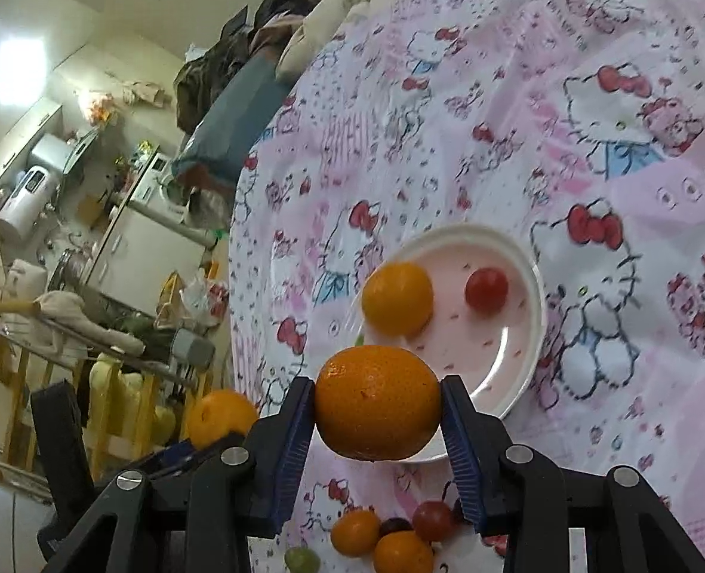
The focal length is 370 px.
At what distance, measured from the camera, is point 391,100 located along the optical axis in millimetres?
465

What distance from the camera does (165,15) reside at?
1.207 m

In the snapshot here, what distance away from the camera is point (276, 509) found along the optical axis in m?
0.067

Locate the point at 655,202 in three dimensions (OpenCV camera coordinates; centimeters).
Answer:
(20.1, -5.8, 17.9)

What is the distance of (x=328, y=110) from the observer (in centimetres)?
58.2

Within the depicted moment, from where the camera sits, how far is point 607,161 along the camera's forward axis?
0.218 metres

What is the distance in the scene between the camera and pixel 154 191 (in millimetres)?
2489

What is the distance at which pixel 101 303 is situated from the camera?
6.657 ft

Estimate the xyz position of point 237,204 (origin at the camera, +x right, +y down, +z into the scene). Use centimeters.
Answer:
(-19.0, -13.5, 57.6)

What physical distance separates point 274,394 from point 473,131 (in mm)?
350

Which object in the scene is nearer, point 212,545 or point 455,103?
point 212,545

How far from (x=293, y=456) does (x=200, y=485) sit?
1.03 inches

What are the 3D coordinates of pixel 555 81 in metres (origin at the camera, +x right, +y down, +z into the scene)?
(0.199, -0.207, 0.285)

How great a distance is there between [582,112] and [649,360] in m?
0.219

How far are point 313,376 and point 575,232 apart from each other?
28.2 centimetres

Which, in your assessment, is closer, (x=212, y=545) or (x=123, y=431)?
(x=212, y=545)

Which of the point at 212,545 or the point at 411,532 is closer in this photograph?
the point at 212,545

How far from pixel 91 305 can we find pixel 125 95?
5.679ft

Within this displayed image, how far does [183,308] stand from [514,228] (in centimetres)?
209.8

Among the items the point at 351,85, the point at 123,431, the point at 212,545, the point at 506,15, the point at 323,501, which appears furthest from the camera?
the point at 123,431

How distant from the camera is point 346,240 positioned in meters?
0.429

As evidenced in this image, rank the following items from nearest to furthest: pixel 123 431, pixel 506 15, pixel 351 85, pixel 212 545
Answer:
pixel 212 545 < pixel 506 15 < pixel 351 85 < pixel 123 431

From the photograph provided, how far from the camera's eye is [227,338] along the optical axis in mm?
1923
